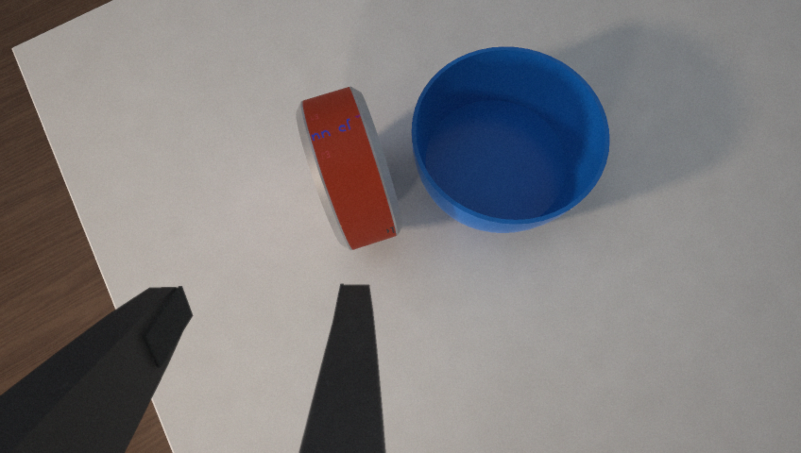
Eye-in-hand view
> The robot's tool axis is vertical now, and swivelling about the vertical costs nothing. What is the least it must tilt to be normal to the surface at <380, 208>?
Roughly 55°
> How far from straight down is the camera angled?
Roughly 15°
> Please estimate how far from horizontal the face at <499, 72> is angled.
Roughly 83°
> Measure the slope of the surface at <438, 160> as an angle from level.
Roughly 0°
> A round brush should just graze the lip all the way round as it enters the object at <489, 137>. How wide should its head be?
Roughly 4 in
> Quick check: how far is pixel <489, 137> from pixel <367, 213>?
Roughly 5 in
